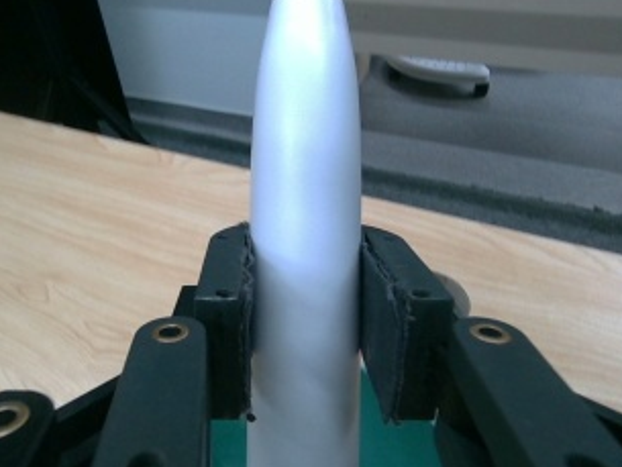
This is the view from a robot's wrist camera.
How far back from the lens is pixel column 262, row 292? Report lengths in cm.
9.0 cm

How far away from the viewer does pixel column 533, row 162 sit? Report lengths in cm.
141.0 cm

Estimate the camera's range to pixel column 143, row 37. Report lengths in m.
1.504 m

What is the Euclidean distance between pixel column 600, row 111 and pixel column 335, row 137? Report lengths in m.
1.857 m

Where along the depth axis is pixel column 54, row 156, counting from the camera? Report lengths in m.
0.422 m

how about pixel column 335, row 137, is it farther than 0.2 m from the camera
no

